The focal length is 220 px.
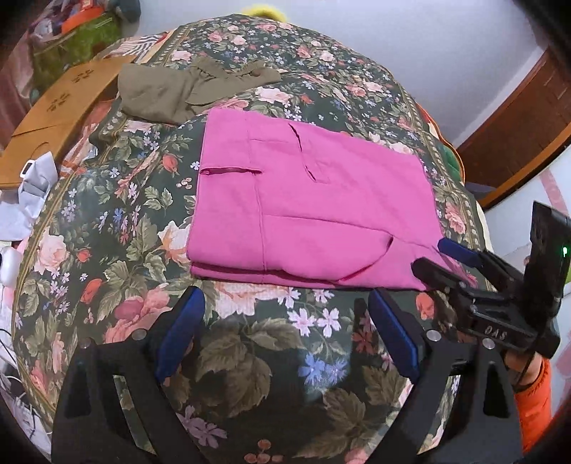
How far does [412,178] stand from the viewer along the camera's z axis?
0.29m

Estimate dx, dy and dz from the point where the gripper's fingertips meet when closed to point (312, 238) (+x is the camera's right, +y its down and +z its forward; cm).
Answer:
(1.7, -3.0, 0.9)

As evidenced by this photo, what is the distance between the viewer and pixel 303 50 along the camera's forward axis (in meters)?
0.49

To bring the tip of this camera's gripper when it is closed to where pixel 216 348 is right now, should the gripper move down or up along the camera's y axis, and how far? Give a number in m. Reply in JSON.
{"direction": "down", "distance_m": 0.024}

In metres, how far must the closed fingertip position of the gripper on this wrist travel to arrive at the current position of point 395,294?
0.07

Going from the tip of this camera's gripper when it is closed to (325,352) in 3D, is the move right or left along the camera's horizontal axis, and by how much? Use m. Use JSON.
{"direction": "right", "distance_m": 0.021}

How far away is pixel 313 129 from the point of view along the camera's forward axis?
26.3 cm

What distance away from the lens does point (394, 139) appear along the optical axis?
1.242 feet

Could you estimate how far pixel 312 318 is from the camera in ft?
0.37

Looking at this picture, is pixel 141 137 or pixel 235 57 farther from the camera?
pixel 235 57

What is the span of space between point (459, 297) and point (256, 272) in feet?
0.46

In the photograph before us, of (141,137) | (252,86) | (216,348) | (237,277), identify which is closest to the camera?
(216,348)

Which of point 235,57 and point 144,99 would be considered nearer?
point 144,99

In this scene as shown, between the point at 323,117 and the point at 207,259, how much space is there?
0.29 metres

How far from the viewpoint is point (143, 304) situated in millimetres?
103

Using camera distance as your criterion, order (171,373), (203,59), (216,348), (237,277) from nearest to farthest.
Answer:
(171,373) → (216,348) → (237,277) → (203,59)

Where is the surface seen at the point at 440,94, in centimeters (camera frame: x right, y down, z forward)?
(134.6, -118.5, 128.0)

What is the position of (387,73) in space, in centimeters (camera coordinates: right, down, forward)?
(31.3, -48.5, 49.8)

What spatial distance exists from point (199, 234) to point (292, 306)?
0.221ft

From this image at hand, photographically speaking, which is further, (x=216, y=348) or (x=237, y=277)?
(x=237, y=277)

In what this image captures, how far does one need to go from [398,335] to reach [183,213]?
159 mm

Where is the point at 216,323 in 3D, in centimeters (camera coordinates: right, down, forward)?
(-3.7, 4.8, 10.2)

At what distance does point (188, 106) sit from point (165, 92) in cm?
5.9

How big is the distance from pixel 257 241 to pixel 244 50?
23.54 inches

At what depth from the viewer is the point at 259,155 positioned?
188 millimetres

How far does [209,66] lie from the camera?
35.4 cm

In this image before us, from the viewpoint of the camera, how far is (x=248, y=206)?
143 mm
